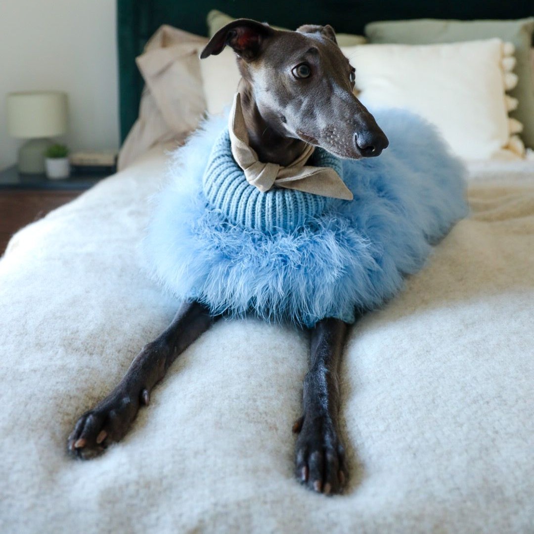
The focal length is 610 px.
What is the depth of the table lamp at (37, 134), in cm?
255.7
